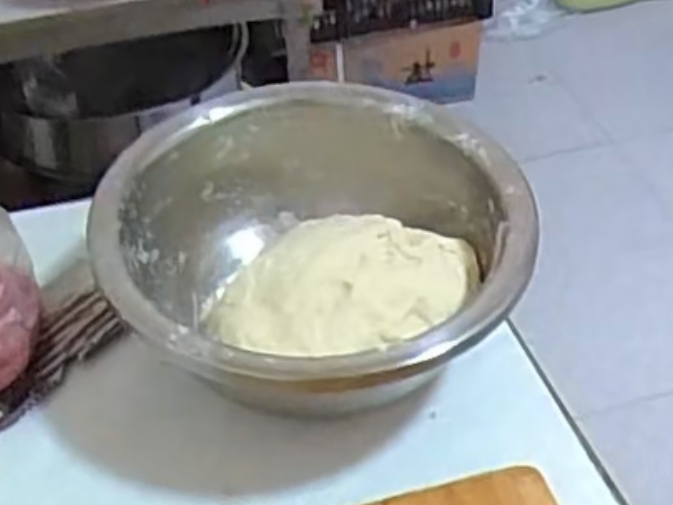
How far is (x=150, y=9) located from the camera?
998 mm

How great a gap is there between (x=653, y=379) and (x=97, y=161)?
94.1cm

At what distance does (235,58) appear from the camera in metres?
1.278

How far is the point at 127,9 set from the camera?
990 mm

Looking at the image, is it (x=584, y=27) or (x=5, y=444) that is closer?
(x=5, y=444)

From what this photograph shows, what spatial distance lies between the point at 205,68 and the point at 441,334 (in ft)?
2.657

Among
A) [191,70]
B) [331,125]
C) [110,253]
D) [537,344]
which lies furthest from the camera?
[537,344]

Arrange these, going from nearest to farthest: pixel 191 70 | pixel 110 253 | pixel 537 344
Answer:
pixel 110 253 → pixel 191 70 → pixel 537 344

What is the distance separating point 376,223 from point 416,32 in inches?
56.80

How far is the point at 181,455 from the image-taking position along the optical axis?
0.627 m

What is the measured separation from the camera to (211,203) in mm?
743

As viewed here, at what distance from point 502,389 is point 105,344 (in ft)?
0.882

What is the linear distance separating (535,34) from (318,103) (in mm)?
1791

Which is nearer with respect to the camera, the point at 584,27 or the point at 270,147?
the point at 270,147

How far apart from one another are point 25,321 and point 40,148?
1.815 ft

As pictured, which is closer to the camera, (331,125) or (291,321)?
(291,321)

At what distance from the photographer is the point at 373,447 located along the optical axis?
2.084ft

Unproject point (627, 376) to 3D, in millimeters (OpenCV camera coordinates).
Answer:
(460, 196, 1589)

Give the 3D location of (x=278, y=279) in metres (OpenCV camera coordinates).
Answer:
(-0.038, 0.018, 0.656)

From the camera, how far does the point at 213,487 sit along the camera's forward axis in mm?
618

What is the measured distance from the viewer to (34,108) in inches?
44.19

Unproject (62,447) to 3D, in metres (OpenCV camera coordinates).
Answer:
(-0.172, 0.123, 0.622)

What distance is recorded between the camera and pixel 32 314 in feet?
2.186
